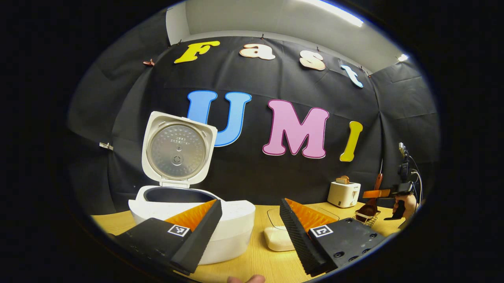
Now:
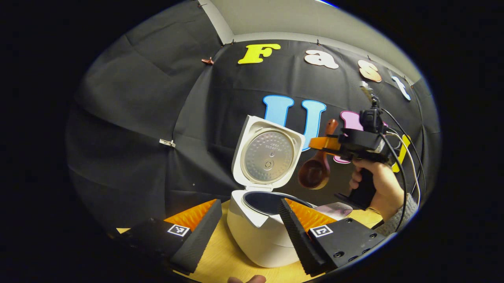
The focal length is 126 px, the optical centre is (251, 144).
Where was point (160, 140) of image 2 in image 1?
[100, 144]
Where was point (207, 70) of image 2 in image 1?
[146, 72]
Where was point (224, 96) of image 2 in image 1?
[155, 96]
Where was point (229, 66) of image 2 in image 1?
[166, 66]
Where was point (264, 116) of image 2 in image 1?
[187, 112]
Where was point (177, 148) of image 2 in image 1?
[115, 151]
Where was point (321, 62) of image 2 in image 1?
[257, 54]
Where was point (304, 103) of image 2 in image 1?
[227, 95]
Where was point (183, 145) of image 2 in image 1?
[119, 147]
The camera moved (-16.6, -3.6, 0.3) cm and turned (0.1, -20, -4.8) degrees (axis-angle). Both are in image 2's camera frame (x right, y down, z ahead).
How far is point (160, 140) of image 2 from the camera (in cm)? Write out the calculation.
Match in image 1: (100, 144)
Lens distortion: too large to triangulate
Depth by eye ≈ 47.2 cm
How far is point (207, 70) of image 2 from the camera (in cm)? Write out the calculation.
Match in image 1: (146, 72)
Lens distortion: too large to triangulate
Depth by eye ≈ 73.5 cm
